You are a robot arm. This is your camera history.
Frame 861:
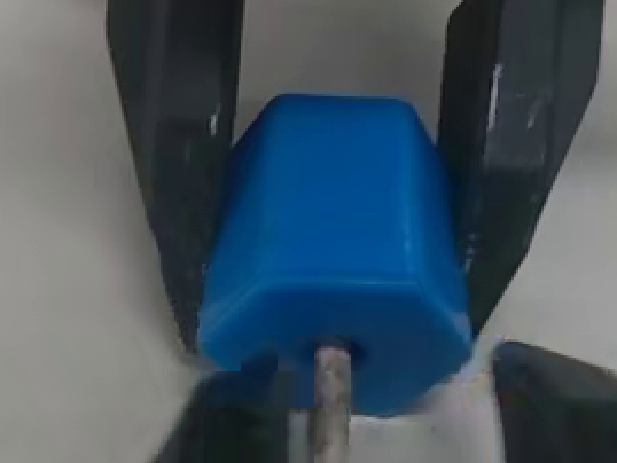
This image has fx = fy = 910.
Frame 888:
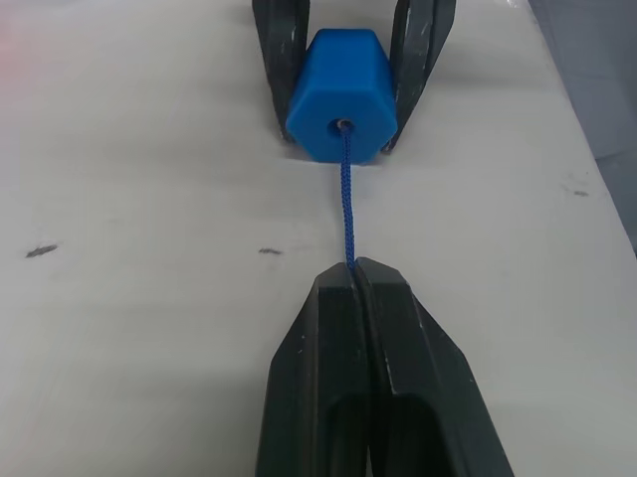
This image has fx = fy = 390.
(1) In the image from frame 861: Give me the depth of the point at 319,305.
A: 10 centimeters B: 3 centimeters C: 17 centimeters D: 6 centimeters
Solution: A
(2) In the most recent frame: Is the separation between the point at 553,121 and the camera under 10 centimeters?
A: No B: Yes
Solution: A
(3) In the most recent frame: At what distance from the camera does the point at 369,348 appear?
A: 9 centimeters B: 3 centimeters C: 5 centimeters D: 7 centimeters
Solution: D
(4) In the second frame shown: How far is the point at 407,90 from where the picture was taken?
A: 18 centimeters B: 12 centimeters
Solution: B
